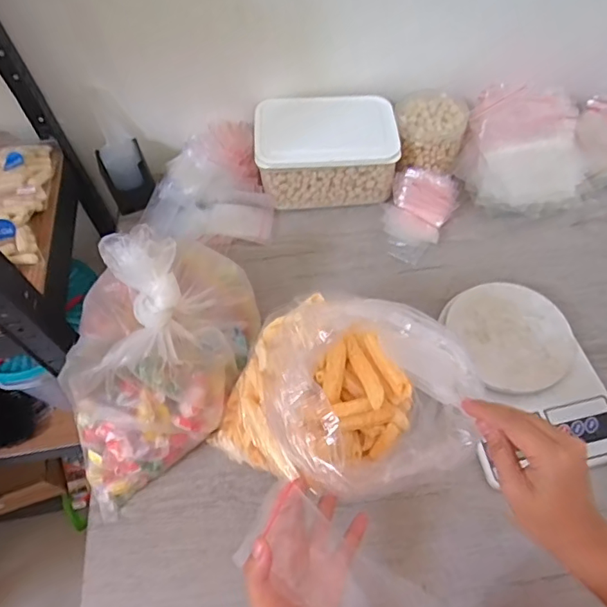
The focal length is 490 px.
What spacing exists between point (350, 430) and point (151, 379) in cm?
18.7

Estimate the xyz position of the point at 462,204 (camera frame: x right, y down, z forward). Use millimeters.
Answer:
(224, -140, 691)

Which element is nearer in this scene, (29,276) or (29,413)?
(29,276)

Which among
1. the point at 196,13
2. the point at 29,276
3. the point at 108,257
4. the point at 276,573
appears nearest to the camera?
the point at 276,573

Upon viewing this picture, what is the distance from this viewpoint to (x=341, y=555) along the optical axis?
0.39m

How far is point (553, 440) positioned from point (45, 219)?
0.58 metres

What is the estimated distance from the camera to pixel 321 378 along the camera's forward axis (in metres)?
0.46

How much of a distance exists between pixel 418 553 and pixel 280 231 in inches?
16.92

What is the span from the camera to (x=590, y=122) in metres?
0.70

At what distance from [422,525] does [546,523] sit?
17.6cm

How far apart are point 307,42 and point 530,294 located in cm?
41.1

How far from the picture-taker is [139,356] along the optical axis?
44.2 cm

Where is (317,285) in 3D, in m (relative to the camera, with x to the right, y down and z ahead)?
(0.019, -0.023, 0.640)

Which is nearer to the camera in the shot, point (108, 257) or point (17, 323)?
point (108, 257)

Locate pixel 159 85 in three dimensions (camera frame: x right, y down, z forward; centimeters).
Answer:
(-19.4, -29.3, 66.0)

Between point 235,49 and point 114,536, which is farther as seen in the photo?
point 235,49

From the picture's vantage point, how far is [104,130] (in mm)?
680

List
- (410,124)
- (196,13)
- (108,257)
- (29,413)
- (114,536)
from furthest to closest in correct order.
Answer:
(29,413)
(410,124)
(196,13)
(114,536)
(108,257)

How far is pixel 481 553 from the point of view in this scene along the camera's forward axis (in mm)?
459

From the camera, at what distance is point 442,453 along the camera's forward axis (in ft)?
1.31

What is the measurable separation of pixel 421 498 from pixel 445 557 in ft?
0.18

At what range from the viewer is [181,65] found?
64.5 cm

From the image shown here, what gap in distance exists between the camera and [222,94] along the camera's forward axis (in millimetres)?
680
